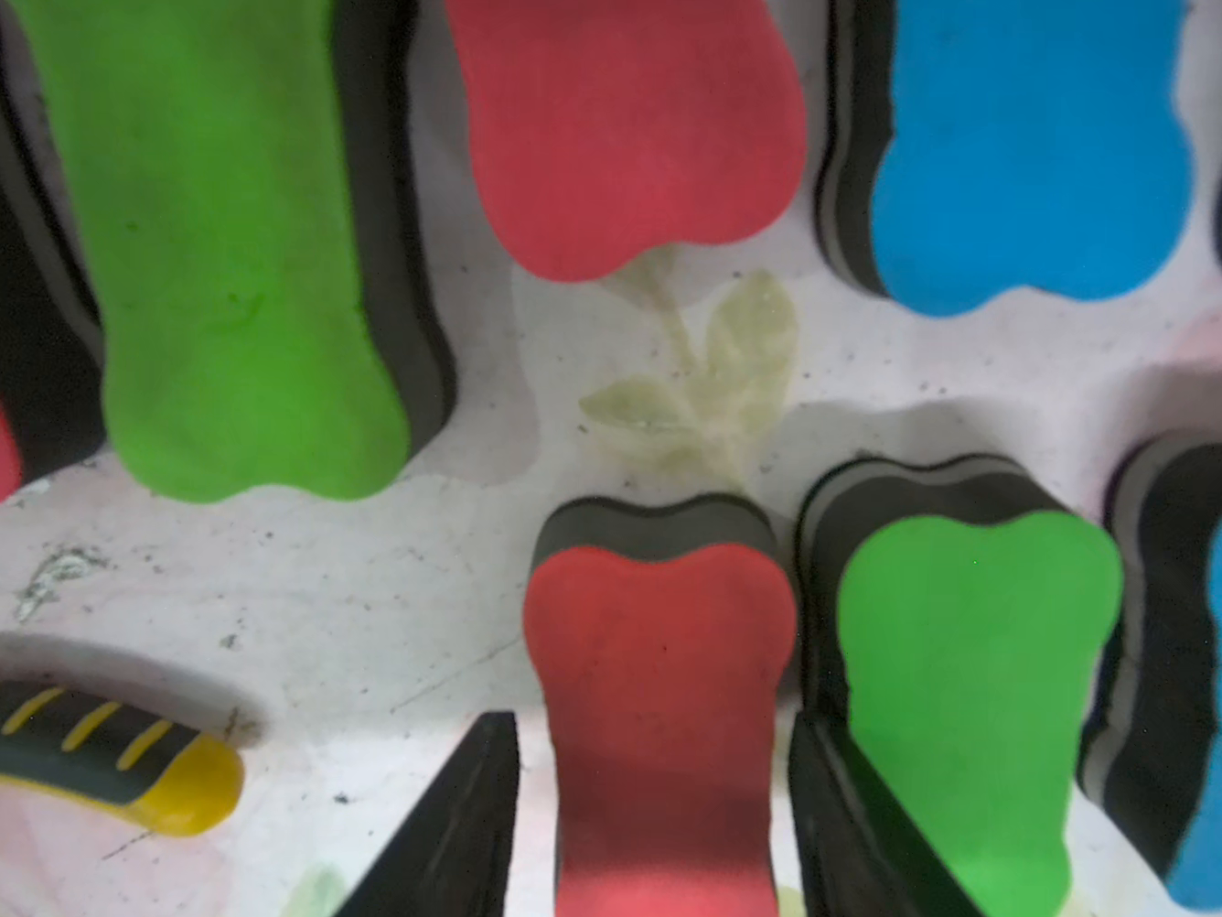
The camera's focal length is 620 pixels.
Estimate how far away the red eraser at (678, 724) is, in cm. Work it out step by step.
True size ≈ 3.3 cm
Edge pixels: (549, 726), (775, 724)
Size in the image = sqrt((775 - 549)^2 + (726 - 724)^2) = 226 px
Depth = focal length * true size / size in the image = 620 * 3.3 / 226 = 9.1 cm
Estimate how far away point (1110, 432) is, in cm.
9.8
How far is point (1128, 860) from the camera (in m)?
0.121
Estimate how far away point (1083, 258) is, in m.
0.072
